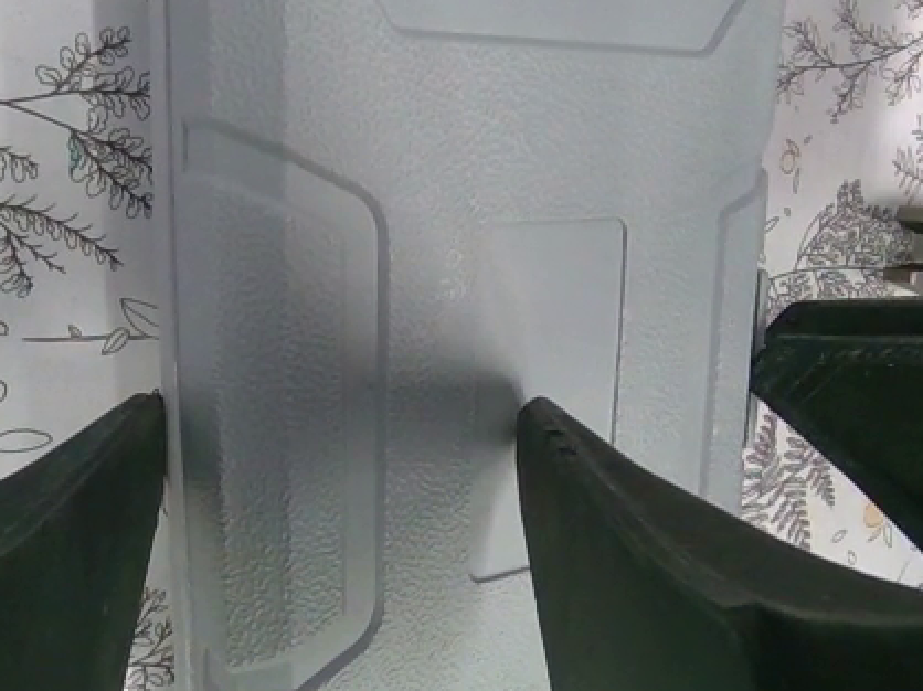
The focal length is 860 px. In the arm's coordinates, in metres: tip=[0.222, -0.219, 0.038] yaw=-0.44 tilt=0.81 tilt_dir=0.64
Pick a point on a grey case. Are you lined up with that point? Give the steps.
Grey case: pixel (469, 36)
Spot straight below the gripper: (336, 419)
Error right in the image ≈ 0.015 m
Error up in the image ≈ 0.064 m
Image right, in the arm's axes = (cos(yaw), sin(yaw)) = (cos(-0.44), sin(-0.44)) = (0.905, -0.426)
Image up, in the arm's axes = (-sin(yaw), cos(yaw)) = (0.426, 0.905)
Move = error right * image right + error up * image up = 0.015 * (0.905, -0.426) + 0.064 * (0.426, 0.905) = (0.041, 0.052) m
Goal = tip + move = (0.222, -0.219) + (0.041, 0.052) = (0.263, -0.167) m
Distance to move = sqrt(0.041^2 + 0.052^2) = 0.066 m
Lined up (within 0.02 m)? 0.066 >= 0.02, so no
